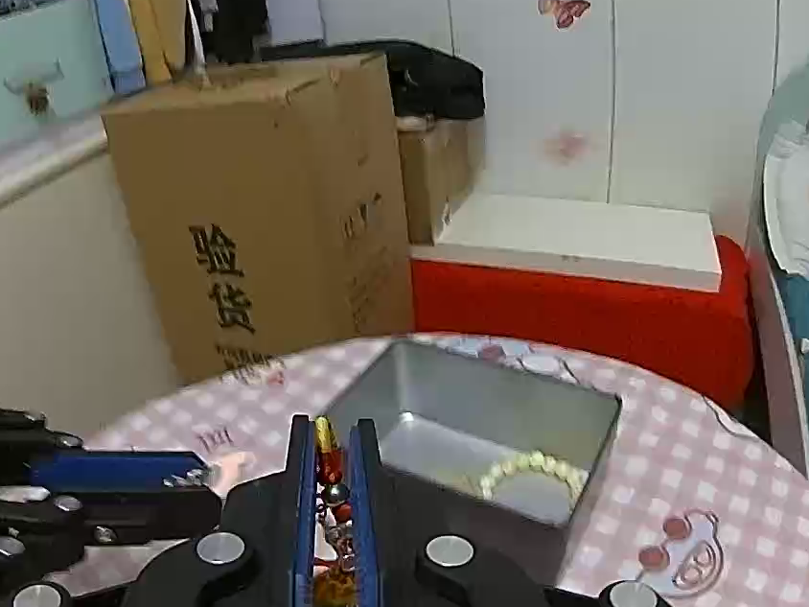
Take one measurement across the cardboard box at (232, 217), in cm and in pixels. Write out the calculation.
True size ≈ 51.9 cm
Edge pixels: (137, 239), (400, 179)
Size in the image = √((400 − 137)² + (239 − 179)²) = 270 px
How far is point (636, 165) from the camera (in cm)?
125.8
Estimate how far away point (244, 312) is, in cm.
108.3
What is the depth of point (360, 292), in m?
1.048
